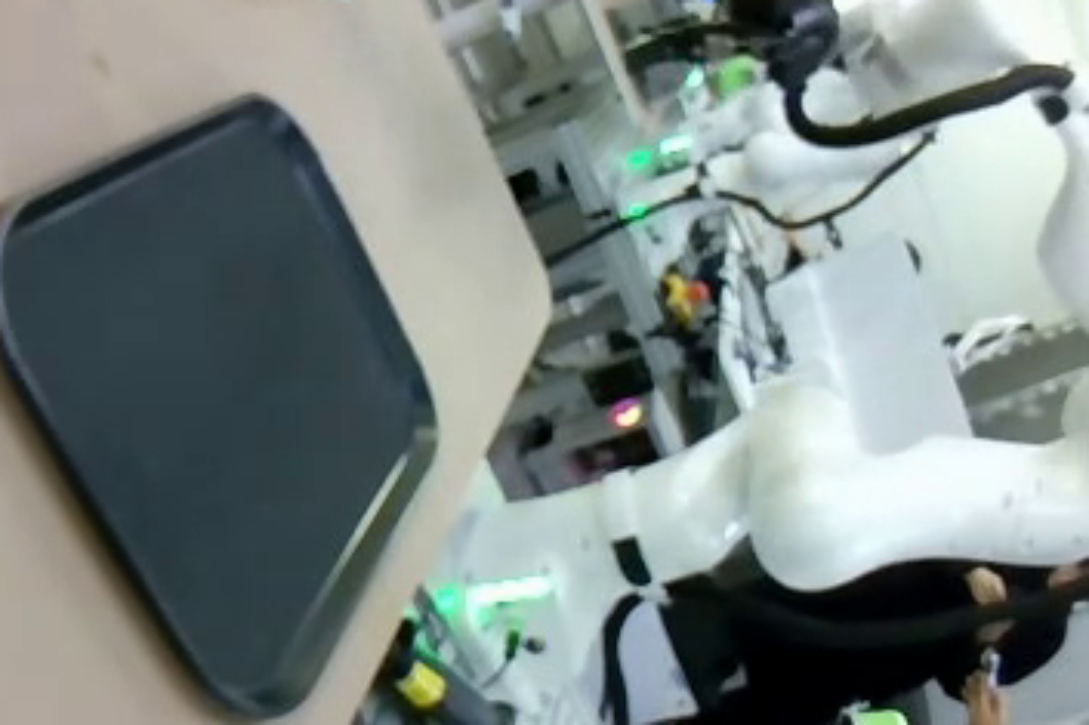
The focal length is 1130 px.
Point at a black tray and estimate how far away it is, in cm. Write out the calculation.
Position in the image: (217, 371)
Opposite edges: (112, 162), (345, 629)
Size in pixels = √((345 - 112)² + (629 - 162)²) = 522 px
True size ≈ 26.3 cm
Distance = focal length × true size / size in pixels = 1130 × 26.3 / 522 = 56.9 cm
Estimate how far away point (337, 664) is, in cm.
57.2
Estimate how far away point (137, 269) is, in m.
0.53
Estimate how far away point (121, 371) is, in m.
0.49
